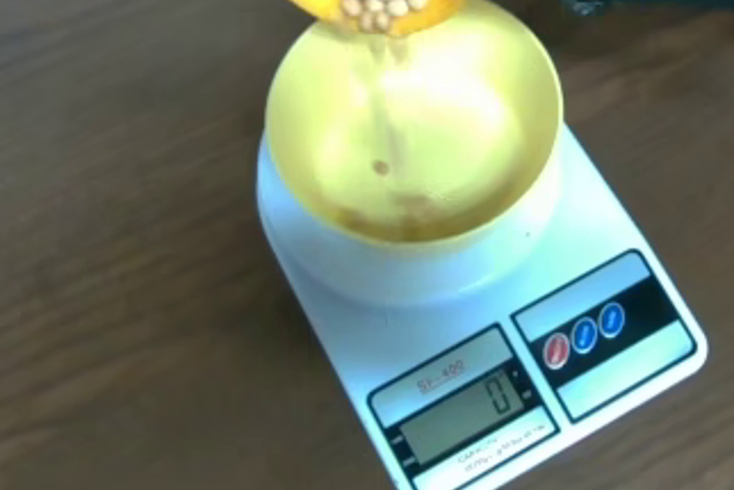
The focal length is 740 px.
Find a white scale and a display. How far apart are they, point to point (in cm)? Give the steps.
White scale: at (507, 340), depth ≈ 33.1 cm
Display: at (486, 402), depth ≈ 32.6 cm
Offset in the image plane ≈ 2.8 cm
Depth offset = 33.1 − 32.6 = 0.5 cm
Distance = √(offset in the image plane² + depth offset²) = √(2.8² + 0.5²) = 2.8 cm
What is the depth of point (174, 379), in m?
0.351
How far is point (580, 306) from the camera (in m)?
0.334
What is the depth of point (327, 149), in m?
0.334
